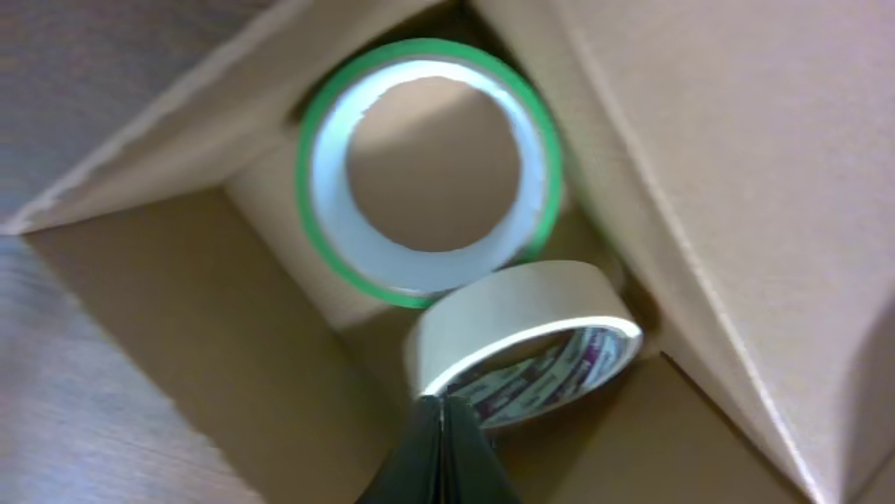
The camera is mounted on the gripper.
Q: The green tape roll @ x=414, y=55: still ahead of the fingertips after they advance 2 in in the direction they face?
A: Yes
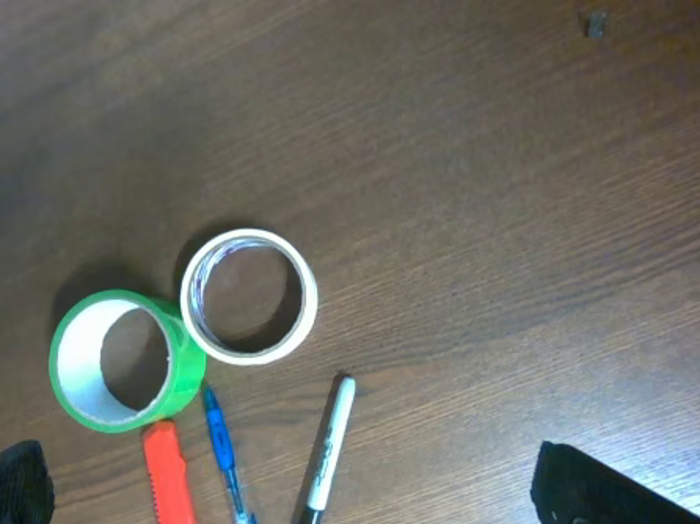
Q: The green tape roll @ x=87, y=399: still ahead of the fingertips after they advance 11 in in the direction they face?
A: No
